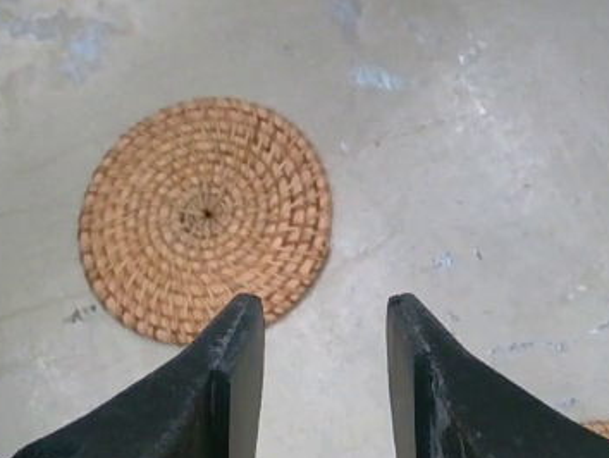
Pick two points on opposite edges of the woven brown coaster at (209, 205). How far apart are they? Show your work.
True span ≈ 10.6 cm
Edge pixels: (82, 249), (327, 186)
Span in the image = √((327 - 82)² + (249 - 186)²) = 253 px
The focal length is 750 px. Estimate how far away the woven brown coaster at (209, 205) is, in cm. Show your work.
Distance from the camera = focal length × true span / span in the image = 750 × 10.6 / 253 = 31.4 cm
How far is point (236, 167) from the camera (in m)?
0.316
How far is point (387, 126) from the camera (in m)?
0.318
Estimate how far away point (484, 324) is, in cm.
28.9
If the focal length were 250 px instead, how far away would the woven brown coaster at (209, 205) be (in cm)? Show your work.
Distance from the camera = focal length × true span / span in the image = 250 × 10.6 / 253 = 10.5 cm
